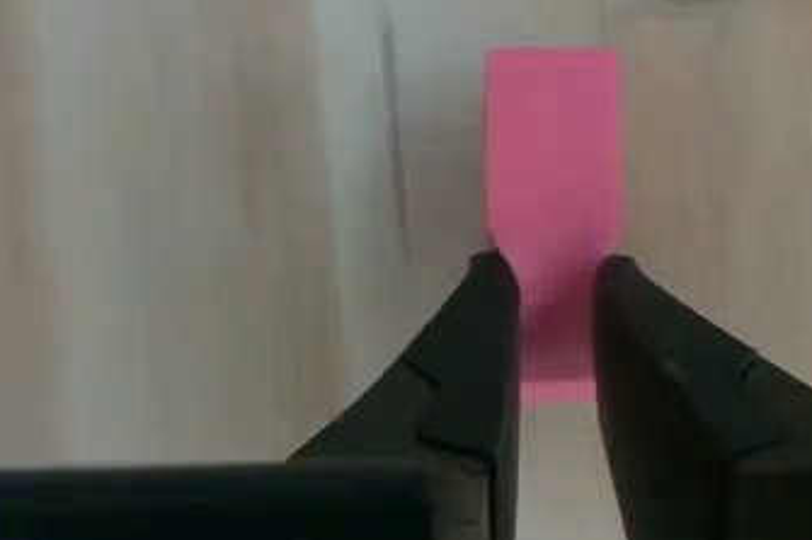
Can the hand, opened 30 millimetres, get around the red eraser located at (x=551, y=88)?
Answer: Yes.
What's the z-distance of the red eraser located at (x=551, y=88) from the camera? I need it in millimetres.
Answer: It's 99 millimetres away.
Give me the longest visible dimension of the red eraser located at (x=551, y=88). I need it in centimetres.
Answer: My estimate is 4 centimetres.
